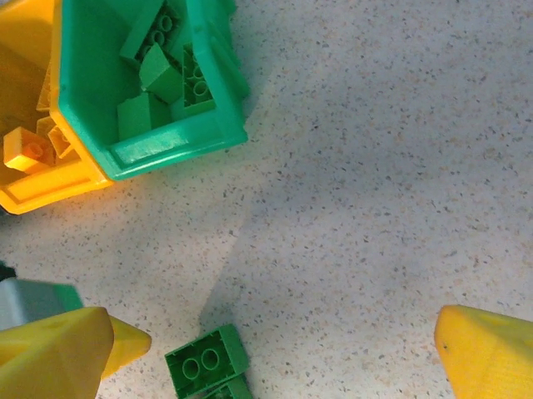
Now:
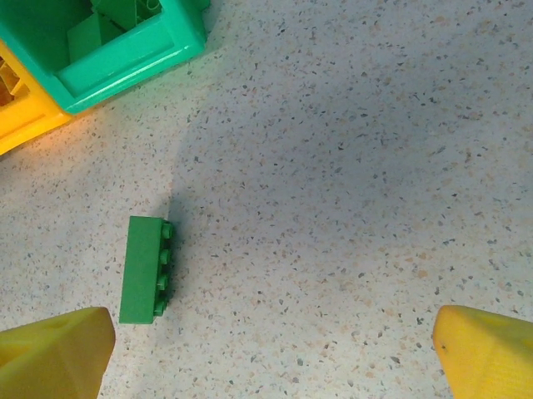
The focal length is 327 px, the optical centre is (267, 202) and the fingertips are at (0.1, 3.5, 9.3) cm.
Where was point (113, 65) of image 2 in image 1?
[162, 145]
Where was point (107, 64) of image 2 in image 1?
[156, 144]
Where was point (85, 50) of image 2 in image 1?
[134, 124]
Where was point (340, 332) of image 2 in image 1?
out of view
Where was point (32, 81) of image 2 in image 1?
[83, 151]
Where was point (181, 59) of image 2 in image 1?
[225, 146]
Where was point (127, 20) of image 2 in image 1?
[171, 97]
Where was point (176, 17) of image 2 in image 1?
[228, 115]
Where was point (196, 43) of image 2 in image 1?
[241, 135]
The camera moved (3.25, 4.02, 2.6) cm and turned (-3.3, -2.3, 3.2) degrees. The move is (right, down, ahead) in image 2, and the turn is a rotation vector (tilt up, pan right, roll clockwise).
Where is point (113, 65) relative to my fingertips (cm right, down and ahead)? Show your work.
Match in image 1: (162, 145)
Lens distortion: small
With the camera's turn undone = (162, 145) rotated by (3.3, 2.3, -3.2) degrees = (172, 132)
Shift in y = 132 - 65 = 67 px
Pixels from centre = 132 - 202 = -70 px
Depth = (focal length * move down - pixels from centre * move ahead) / shift = (327 * 4.02 - (-70) * 2.6) / 67 = (1314.54 - (-182)) / 67 = 1496.54 / 67 = 22.3 cm
Right of the camera ≈ -10.6 cm
Down from the camera ≈ -9.5 cm
From the fingertips = (right, down, depth) - fingertips = (-10.6, -9.5, 22.3) - (0.1, 3.5, 9.3) = (-10.7, -13.0, 13.0) cm
Between the fingers? no
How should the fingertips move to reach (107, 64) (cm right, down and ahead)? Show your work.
Match in image 1: (156, 144)
Lens distortion: small
With the camera's turn undone = (156, 144) rotated by (3.3, 2.3, -3.2) degrees = (166, 131)
Shift in y = 131 - 64 = 67 px
Pixels from centre = 131 - 202 = -71 px
Depth = (focal length * move down - pixels from centre * move ahead) / shift = (327 * 4.02 - (-71) * 2.6) / 67 = (1314.54 - (-184.6)) / 67 = 1499.14 / 67 = 22.4 cm
Right of the camera ≈ -11.1 cm
Down from the camera ≈ -9.6 cm
From the fingertips = (right, down, depth) - fingertips = (-11.1, -9.6, 22.4) - (0.1, 3.5, 9.3) = (-11.2, -13.1, 13.1) cm
Between the fingers? no
